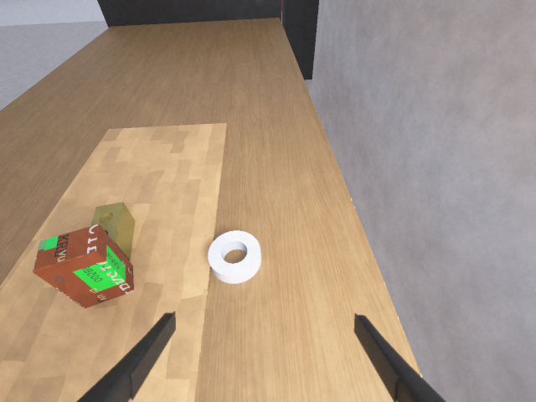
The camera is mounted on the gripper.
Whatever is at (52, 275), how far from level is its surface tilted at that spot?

90 degrees.

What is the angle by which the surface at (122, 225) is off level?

88 degrees.

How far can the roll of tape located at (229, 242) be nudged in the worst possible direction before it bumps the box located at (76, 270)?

90 millimeters.

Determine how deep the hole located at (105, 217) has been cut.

5 millimeters.

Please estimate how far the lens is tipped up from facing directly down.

43 degrees.

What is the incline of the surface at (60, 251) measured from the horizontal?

0 degrees.

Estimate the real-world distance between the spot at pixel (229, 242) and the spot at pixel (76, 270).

156 millimeters.

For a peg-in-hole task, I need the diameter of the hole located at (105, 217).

17 millimeters.

